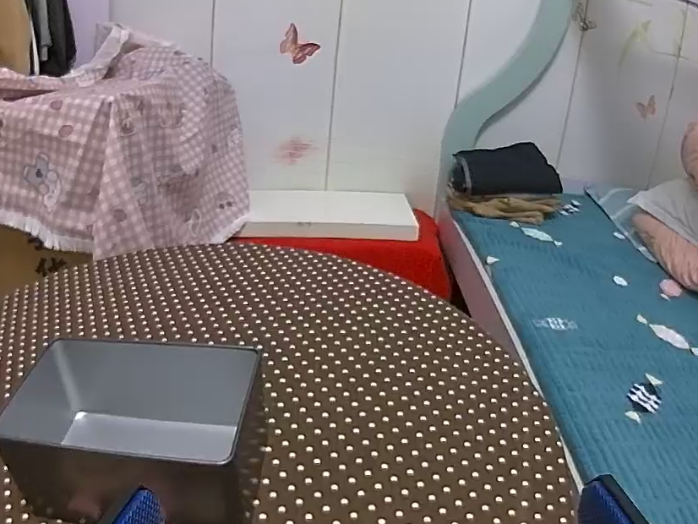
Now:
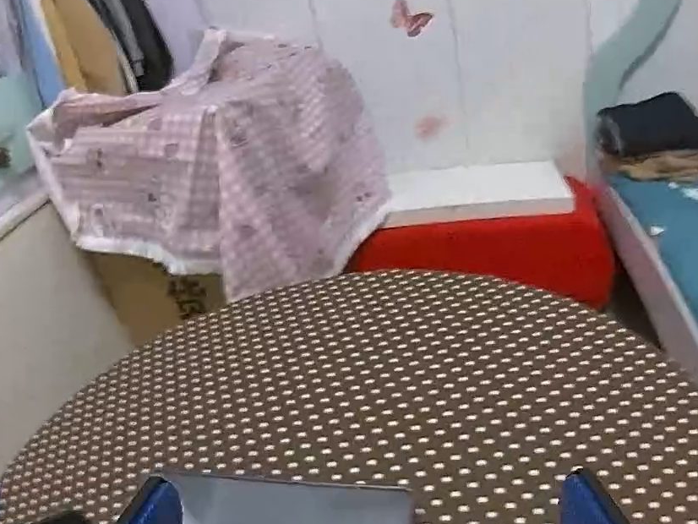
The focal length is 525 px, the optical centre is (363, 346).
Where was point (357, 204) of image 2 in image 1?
[218, 210]
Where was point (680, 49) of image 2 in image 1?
[543, 105]
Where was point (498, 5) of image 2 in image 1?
[381, 46]
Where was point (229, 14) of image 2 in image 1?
[135, 16]
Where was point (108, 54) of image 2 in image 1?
[22, 34]
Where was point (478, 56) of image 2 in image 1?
[353, 89]
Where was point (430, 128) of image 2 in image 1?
[296, 151]
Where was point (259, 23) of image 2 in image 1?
[160, 29]
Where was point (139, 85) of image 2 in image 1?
[42, 70]
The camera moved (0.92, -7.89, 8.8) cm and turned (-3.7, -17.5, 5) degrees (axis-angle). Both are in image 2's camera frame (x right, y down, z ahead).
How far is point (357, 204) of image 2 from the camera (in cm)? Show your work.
Same point in image 1: (218, 210)
Lens distortion: too large to triangulate
Depth by eye ≈ 134.9 cm
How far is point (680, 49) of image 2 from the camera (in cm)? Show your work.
Same point in image 1: (543, 105)
Lens distortion: too large to triangulate
Depth by eye ≈ 117.4 cm
